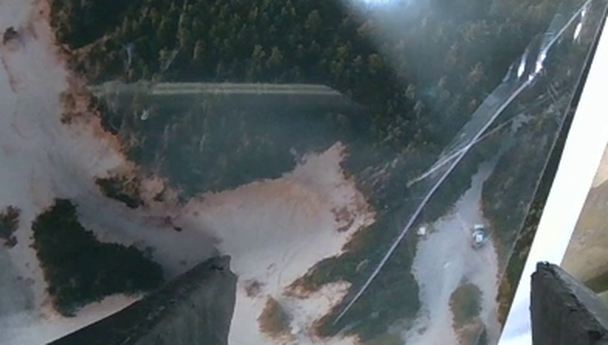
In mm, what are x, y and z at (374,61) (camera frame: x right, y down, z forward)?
(14, -22, 131)

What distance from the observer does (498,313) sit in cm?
21.9

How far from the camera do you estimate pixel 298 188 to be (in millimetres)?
146

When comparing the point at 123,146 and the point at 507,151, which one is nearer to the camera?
the point at 123,146

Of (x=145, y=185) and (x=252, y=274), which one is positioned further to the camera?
(x=252, y=274)

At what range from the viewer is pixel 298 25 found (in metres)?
0.120

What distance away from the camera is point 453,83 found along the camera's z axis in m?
0.142

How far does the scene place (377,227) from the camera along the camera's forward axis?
6.51 inches

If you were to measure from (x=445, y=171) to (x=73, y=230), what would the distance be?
3.26 inches

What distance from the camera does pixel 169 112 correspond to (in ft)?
0.401

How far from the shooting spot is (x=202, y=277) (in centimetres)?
13.1

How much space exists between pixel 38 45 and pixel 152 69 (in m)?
0.017

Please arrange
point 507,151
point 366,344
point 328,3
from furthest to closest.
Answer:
1. point 366,344
2. point 507,151
3. point 328,3

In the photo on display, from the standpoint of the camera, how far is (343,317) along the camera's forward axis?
0.610ft

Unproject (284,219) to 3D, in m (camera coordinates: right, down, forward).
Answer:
(-0.004, 0.010, 0.151)

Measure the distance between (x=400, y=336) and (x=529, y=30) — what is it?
0.106 m

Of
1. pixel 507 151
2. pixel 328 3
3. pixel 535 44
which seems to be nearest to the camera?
pixel 328 3

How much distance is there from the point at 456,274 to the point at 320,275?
0.154ft

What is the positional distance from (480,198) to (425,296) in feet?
0.125

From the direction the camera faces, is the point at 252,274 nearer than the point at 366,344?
Yes

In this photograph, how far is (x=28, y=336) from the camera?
146mm

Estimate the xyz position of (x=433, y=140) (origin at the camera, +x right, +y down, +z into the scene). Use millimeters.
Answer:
(30, -7, 152)

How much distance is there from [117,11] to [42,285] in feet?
0.194
